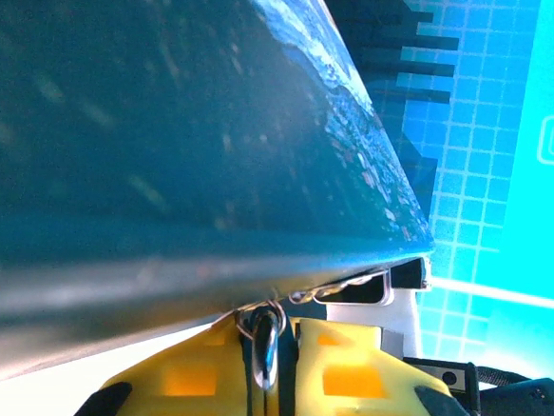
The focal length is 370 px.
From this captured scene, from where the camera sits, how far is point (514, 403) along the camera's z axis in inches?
7.99

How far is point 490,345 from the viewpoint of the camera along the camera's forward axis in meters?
0.575

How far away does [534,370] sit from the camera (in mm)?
566

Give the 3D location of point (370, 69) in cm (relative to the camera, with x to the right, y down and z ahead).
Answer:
(15.3, -22.7, 61.1)

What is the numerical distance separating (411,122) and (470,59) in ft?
0.436

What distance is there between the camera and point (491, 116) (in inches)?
22.96

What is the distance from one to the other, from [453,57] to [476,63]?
0.036 meters

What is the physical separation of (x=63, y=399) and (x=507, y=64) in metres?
0.697

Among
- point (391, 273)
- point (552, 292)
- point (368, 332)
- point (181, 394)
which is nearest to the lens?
point (181, 394)

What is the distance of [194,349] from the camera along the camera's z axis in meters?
0.074

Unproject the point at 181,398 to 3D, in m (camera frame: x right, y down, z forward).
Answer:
(-0.016, 0.031, 0.060)

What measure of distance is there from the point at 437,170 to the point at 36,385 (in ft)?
1.891

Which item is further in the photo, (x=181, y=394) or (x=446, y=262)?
(x=446, y=262)

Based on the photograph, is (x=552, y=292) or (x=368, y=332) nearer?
(x=368, y=332)

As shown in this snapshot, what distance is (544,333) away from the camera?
0.565 metres

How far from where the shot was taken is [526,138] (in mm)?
575

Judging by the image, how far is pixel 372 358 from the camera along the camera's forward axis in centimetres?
7.1

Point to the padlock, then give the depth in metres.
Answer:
(265, 355), 0.069 metres
